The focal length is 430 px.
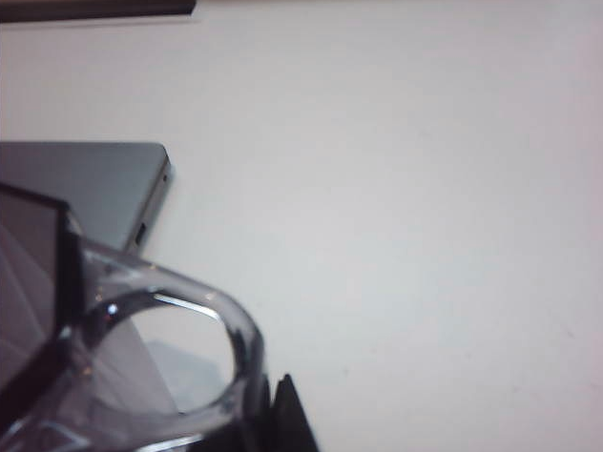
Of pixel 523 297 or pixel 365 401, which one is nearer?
pixel 365 401

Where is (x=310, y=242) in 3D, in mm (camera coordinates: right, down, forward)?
(5, 9, 239)

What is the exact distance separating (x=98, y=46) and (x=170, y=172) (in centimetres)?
21.2

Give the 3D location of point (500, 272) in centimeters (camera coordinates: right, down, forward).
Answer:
(10.0, 2.3, 21.9)

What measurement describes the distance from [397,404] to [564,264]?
0.115 metres

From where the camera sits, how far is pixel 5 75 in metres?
0.386

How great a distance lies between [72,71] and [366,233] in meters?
0.306

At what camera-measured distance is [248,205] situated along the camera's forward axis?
0.856ft

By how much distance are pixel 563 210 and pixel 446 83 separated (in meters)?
0.140

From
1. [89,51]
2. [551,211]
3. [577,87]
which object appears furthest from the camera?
[89,51]

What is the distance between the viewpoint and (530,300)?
20.7cm

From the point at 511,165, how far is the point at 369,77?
0.442 ft

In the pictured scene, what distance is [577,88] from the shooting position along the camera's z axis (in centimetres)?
31.9

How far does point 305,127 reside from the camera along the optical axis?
1.012 ft

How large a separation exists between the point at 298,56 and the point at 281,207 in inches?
7.03

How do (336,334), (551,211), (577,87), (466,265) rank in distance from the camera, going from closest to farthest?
(336,334)
(466,265)
(551,211)
(577,87)

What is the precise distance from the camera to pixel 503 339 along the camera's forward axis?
0.195 meters

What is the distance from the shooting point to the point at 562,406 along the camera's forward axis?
17.5 centimetres

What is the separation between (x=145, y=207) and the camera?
0.788ft

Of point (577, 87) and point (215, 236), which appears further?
point (577, 87)

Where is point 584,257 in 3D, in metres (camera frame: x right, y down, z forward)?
(0.145, 0.016, 0.222)

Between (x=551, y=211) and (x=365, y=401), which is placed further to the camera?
(x=551, y=211)

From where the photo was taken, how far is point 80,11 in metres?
0.468
